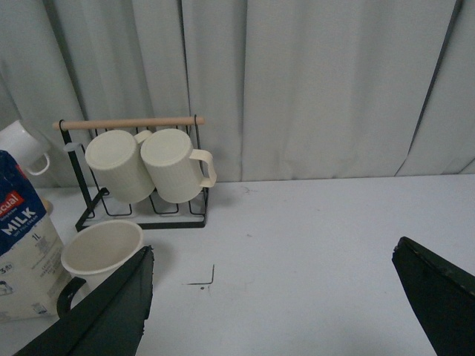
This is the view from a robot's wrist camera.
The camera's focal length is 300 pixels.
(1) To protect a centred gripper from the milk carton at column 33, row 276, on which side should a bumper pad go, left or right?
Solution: left
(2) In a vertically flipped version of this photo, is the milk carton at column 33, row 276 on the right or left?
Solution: left
